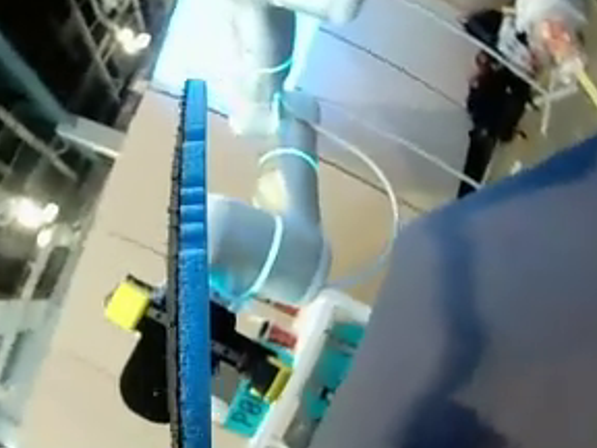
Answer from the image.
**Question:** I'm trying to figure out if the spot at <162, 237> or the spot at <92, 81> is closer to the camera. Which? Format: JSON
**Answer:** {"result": "spot at <162, 237>"}

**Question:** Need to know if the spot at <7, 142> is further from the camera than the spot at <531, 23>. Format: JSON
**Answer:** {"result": true}

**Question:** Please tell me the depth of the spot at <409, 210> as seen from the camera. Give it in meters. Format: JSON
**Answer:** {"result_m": 2.41}

